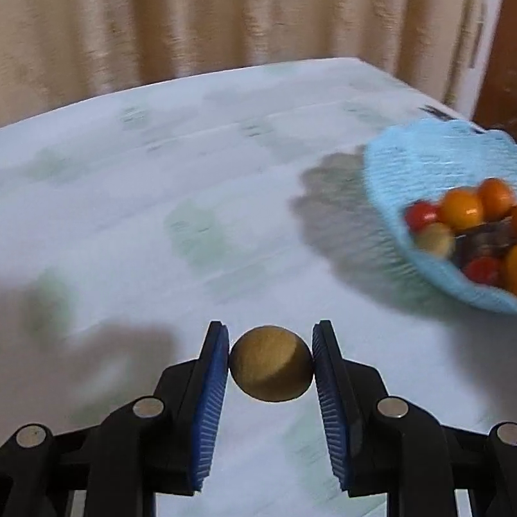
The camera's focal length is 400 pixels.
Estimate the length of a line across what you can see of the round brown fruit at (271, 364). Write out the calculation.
Physical size ≈ 2.4 cm
Edge pixels: (271, 325), (271, 403)
Size in pixels = 403 − 325 = 78 px
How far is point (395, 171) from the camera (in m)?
0.318
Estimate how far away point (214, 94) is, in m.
0.466
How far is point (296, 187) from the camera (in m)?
0.340
